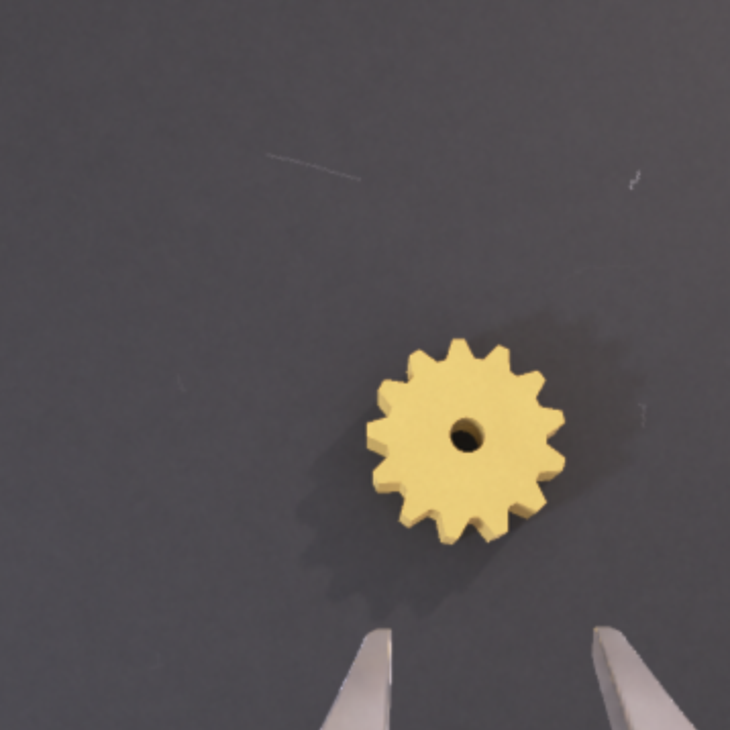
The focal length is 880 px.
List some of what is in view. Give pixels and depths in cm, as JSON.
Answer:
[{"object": "gear", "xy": [478, 412], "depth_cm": 18.8}]

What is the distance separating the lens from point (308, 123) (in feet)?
0.730

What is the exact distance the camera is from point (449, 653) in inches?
7.38

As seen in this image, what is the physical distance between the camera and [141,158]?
0.721ft

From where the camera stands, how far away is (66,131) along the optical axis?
22.2 centimetres

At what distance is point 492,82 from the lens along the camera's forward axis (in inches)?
8.91

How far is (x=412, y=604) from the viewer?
0.190 meters

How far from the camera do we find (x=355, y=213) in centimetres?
21.6

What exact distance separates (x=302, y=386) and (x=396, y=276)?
1.36 inches

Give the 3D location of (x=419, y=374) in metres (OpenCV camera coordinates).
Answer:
(0.012, 0.002, 0.190)

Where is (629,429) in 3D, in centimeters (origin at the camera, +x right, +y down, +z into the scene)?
(6.1, 1.5, 20.0)

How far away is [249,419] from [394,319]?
40 mm

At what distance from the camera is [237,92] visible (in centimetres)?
22.5
